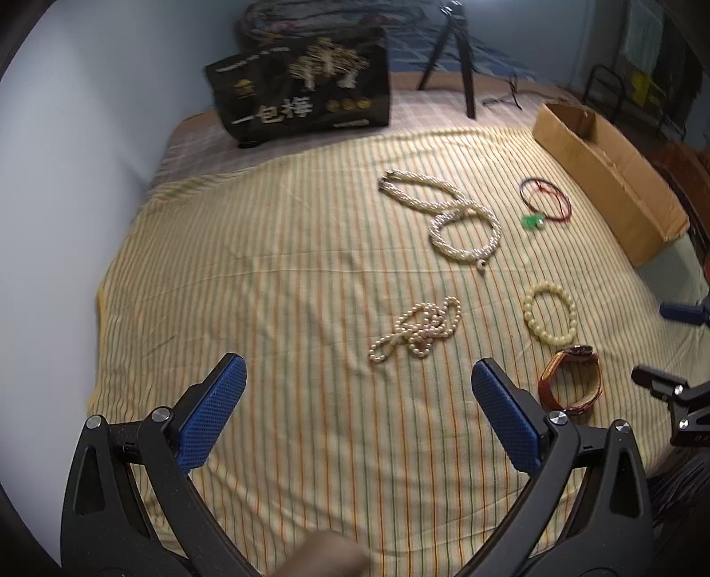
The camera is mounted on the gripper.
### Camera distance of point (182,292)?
23.5 centimetres.

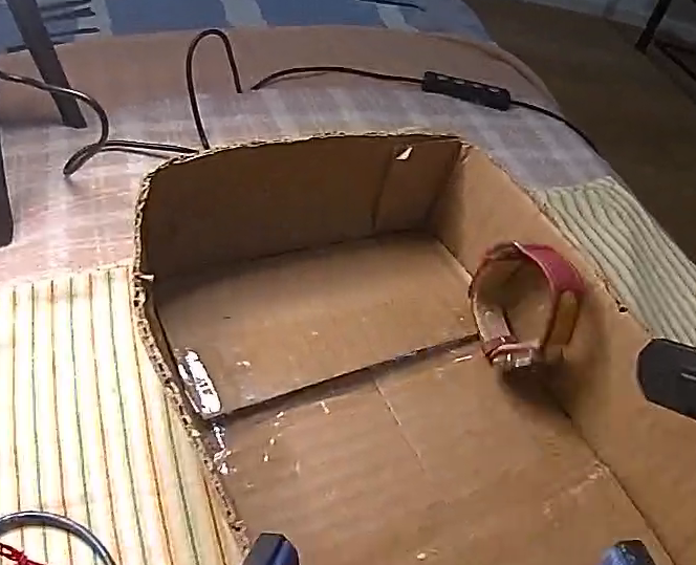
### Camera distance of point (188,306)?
28.3 centimetres.

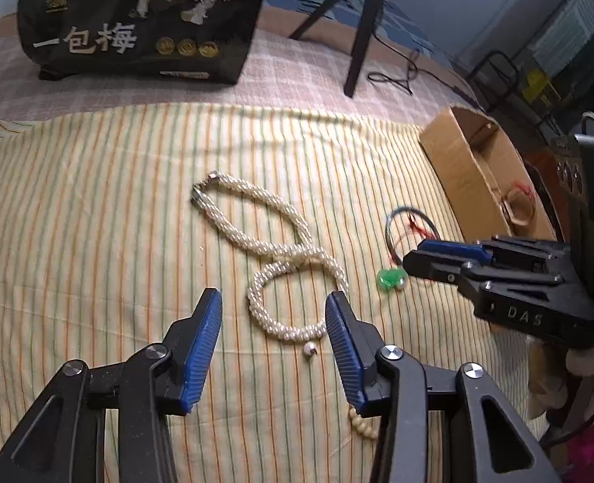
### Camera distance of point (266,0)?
39.7 centimetres.

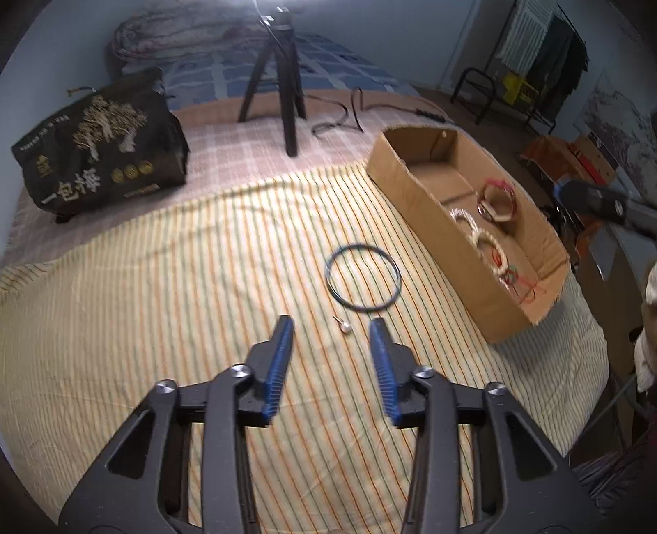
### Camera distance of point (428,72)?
152.0 centimetres.

